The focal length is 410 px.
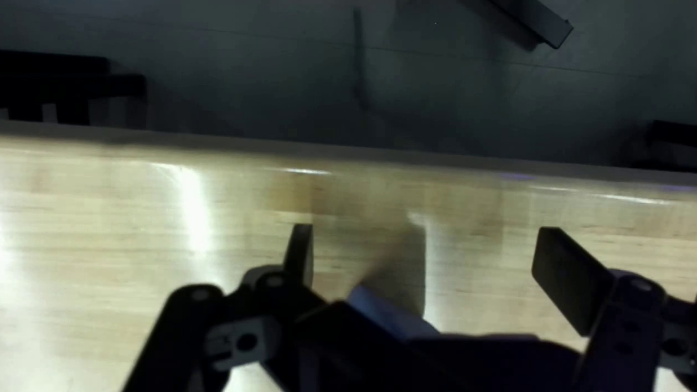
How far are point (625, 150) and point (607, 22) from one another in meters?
0.375

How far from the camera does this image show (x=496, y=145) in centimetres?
119.9

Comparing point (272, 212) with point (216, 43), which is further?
point (216, 43)

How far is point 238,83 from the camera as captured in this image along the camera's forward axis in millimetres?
1135

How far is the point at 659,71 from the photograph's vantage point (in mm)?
1144

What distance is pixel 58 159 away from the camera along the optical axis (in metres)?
0.164

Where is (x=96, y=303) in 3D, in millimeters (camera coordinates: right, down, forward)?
(-113, 48, 183)

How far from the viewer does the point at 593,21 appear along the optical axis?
110.4cm

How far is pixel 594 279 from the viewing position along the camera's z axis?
0.406 ft

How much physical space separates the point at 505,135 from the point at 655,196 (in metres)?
1.087

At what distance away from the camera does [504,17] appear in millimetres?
1098

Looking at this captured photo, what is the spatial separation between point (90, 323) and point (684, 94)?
1.500 m

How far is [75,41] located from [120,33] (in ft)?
0.411

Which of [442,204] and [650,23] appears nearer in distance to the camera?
[442,204]

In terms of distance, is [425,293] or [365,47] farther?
[365,47]

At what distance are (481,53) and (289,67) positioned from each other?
53.3cm

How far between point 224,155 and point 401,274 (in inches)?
3.60

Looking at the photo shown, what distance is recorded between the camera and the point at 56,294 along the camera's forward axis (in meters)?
0.182

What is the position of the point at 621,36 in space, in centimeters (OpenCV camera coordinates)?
(75.3, -44.1, 111.6)

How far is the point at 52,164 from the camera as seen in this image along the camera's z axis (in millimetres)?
165

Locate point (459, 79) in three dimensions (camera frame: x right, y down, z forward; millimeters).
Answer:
(312, -329, 1142)
